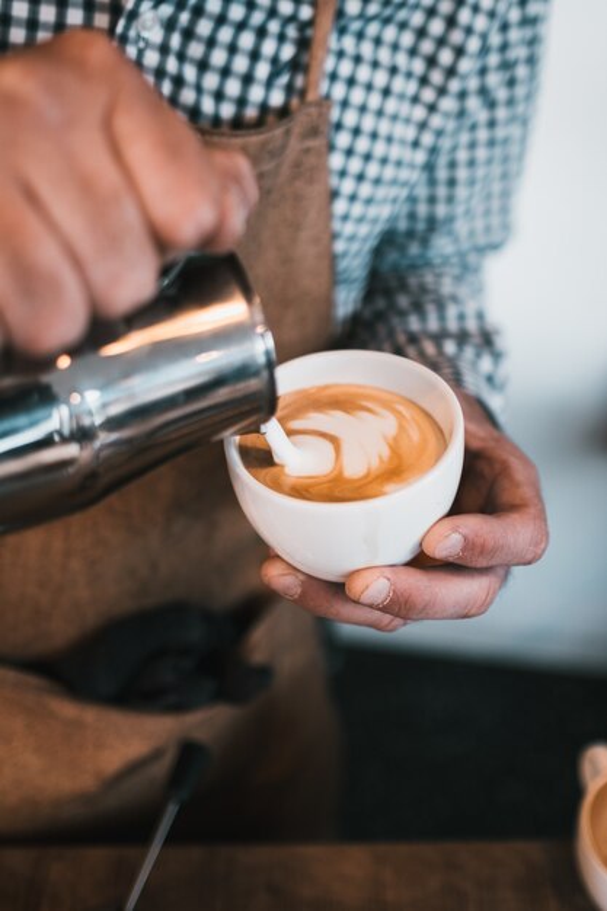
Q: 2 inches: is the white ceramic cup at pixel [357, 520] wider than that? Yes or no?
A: yes
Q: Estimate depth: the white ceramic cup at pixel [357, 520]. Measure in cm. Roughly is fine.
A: 52 centimeters
